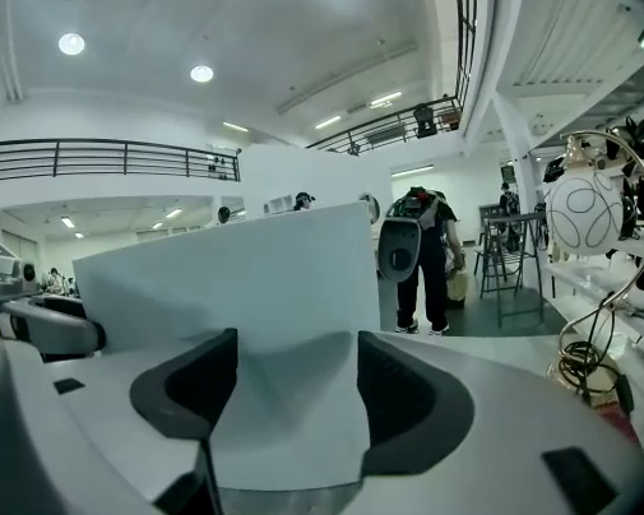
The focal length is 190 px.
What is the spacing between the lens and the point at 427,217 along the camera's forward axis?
4.159ft

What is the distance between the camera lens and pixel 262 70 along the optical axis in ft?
12.796

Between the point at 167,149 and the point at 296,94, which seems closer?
the point at 167,149

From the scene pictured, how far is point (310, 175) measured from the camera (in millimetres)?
3954

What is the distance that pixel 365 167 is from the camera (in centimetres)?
352.4

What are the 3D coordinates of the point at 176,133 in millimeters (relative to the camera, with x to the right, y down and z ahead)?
(-3905, -3367, 3676)

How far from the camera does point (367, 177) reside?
3541 mm

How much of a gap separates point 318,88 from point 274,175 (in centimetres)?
393.6

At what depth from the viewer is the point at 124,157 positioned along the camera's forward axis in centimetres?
247.4

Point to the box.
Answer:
(255, 282)

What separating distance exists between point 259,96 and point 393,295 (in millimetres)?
7071

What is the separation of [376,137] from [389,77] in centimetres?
286.5

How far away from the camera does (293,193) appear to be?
13.878ft

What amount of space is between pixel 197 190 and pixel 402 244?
4961mm

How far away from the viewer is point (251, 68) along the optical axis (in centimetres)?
368.5

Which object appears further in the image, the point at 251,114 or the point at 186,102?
the point at 251,114

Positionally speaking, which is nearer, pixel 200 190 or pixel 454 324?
pixel 454 324

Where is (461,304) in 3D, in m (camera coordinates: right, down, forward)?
(1.510, 0.523, 1.885)
